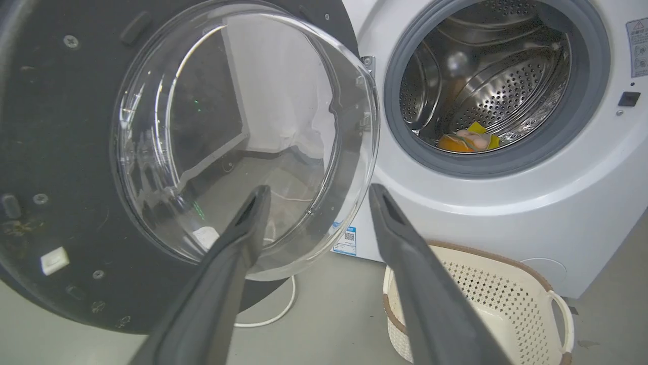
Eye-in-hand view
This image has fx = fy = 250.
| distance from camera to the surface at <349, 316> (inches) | 23.5 |
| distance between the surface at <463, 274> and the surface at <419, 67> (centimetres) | 59.4 |
